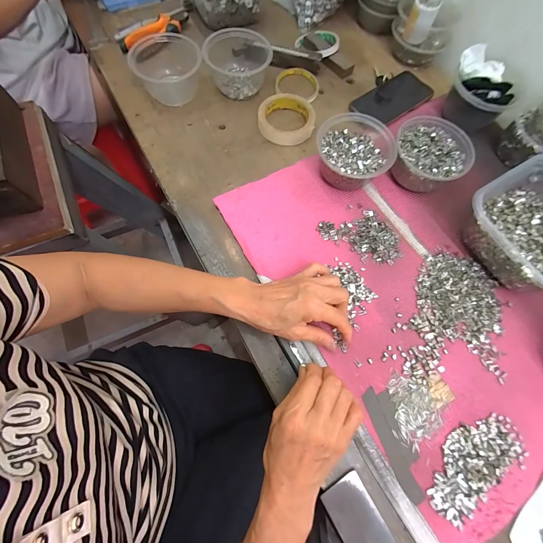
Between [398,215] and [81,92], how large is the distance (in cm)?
82.6

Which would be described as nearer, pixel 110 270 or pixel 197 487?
pixel 110 270

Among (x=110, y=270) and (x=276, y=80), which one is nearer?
(x=110, y=270)

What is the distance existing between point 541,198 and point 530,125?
120 millimetres

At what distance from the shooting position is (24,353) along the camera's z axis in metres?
0.234

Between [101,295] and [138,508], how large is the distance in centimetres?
24.9

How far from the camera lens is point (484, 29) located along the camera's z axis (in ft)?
1.628

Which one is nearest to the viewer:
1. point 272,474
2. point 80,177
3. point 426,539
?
point 272,474

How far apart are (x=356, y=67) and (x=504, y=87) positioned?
25.4 centimetres

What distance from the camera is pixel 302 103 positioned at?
0.490 meters

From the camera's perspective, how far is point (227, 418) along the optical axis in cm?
51.6

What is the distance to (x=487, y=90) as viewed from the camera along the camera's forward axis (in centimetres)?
45.8

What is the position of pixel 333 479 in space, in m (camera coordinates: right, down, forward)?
(0.072, 0.241, 0.322)

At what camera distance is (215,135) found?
482 mm

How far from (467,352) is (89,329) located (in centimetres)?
120.2

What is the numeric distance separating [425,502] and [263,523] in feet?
0.613

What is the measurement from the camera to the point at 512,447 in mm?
328

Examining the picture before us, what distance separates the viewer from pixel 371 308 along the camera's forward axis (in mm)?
382

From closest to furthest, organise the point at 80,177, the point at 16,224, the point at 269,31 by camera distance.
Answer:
the point at 16,224, the point at 269,31, the point at 80,177

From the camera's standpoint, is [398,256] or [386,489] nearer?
[386,489]

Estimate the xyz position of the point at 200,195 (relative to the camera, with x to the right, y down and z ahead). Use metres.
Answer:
(-0.112, -0.120, 0.438)

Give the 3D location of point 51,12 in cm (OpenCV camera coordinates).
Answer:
(-53.4, -62.8, 67.3)

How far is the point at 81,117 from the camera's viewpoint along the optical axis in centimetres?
73.8
